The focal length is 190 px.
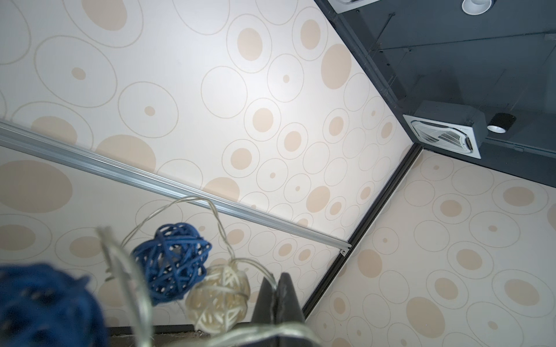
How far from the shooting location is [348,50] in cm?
52.9

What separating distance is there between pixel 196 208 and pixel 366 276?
73.1cm

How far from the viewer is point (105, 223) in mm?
447

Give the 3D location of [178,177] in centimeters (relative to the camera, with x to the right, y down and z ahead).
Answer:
(-23.6, 0.9, 47.4)

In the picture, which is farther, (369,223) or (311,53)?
(369,223)

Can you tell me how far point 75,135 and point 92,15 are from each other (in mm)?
198

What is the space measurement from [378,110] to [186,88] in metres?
0.600

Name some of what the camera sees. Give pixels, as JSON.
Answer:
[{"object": "string lights", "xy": [171, 261]}]

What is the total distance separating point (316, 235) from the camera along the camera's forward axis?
0.745 metres

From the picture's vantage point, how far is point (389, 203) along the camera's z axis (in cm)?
84.8

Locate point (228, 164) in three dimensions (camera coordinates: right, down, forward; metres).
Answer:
(-0.125, -0.022, 0.515)

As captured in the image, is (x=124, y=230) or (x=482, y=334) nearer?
(x=124, y=230)

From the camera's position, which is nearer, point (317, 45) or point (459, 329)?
point (317, 45)

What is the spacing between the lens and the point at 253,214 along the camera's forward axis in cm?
57.5

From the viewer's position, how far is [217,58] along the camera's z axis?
1.353 ft

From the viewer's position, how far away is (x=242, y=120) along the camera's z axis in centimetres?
48.5

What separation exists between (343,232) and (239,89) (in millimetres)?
706

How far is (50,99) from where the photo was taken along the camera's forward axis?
13.11 inches
